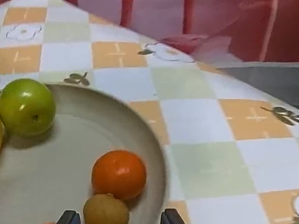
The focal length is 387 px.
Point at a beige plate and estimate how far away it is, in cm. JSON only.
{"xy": [138, 129], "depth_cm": 28.7}
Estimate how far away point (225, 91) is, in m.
0.361
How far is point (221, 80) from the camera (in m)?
0.378
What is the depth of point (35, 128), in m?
0.292
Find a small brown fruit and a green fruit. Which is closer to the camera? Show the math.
Small brown fruit: pixel (105, 217), depth ≈ 22.9 cm
Green fruit: pixel (25, 107), depth ≈ 28.6 cm
Depths: 22.9 < 28.6
Closer: small brown fruit
